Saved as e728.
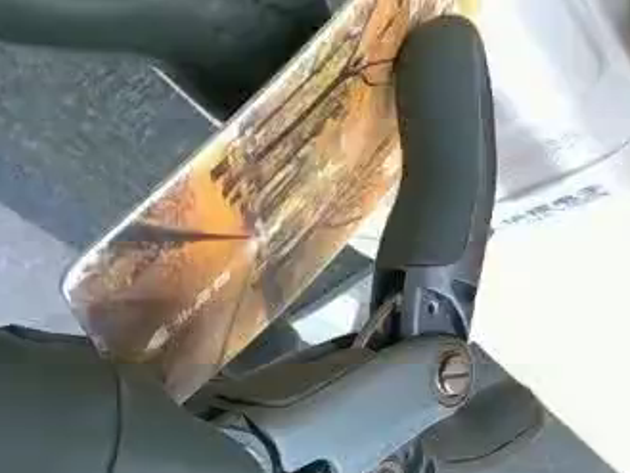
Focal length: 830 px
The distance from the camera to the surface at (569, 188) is 0.17 m.
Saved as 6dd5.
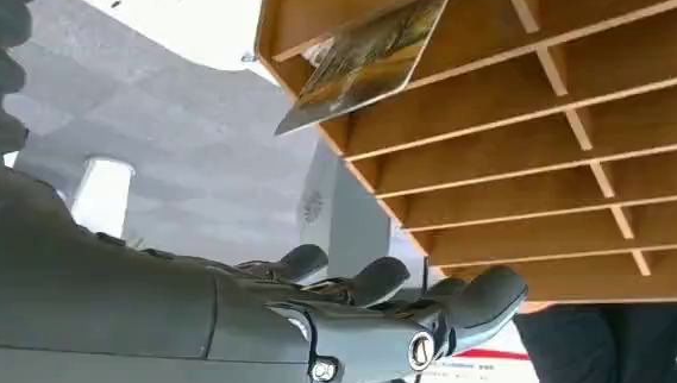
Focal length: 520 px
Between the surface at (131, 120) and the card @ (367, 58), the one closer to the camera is the card @ (367, 58).
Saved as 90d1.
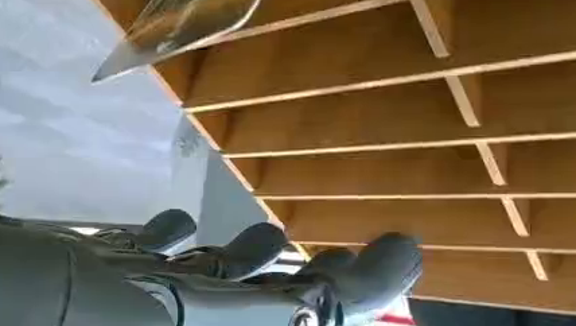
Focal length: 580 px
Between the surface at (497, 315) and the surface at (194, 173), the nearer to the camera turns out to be the surface at (497, 315).
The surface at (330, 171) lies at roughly 0.22 m from the camera.
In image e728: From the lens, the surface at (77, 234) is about 1.59 m away.
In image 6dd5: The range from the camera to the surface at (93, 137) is 2.62 m.
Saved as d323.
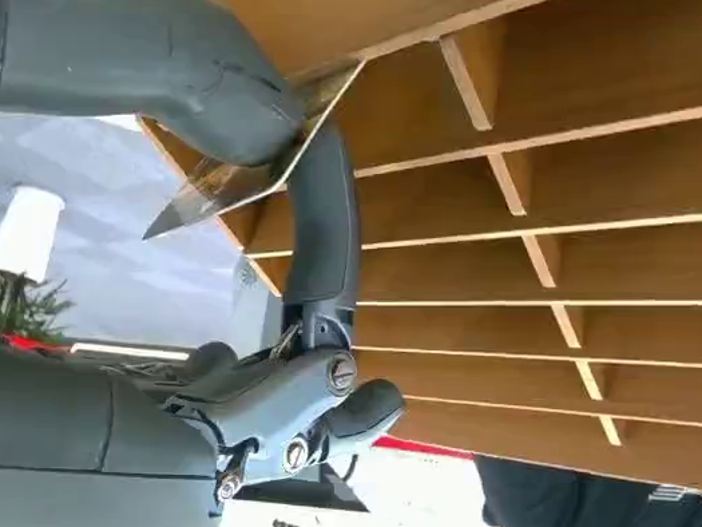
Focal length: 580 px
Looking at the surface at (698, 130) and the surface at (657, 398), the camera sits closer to the surface at (698, 130).
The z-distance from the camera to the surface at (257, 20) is 0.16 m.
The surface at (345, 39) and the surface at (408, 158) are 0.03 m apart.
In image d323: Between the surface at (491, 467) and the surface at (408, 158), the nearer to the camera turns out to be the surface at (408, 158).
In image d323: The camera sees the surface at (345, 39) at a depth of 0.13 m.
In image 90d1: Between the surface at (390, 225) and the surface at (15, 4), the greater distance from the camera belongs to the surface at (15, 4).
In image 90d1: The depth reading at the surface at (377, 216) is 0.23 m.
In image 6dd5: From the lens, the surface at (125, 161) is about 2.92 m away.
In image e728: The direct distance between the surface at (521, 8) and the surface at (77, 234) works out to 1.52 m.
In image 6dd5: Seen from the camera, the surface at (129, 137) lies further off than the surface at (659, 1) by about 2.44 m.
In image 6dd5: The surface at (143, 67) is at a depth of 1.88 m.
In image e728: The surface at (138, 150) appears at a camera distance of 1.40 m.
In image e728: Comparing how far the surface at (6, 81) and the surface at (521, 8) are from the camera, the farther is the surface at (6, 81).
